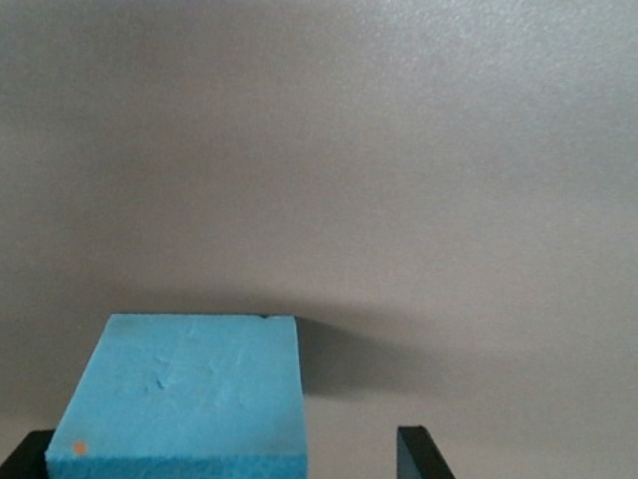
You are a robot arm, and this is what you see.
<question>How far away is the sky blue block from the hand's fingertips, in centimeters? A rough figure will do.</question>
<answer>5</answer>
